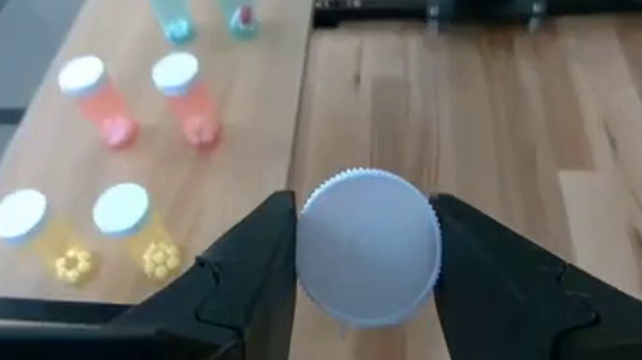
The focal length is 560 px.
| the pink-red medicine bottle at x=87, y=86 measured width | 0.9 inches |
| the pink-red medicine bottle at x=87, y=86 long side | 2.4 inches |
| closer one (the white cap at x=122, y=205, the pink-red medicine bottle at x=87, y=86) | the white cap |
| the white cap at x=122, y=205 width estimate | 1.0 inches |
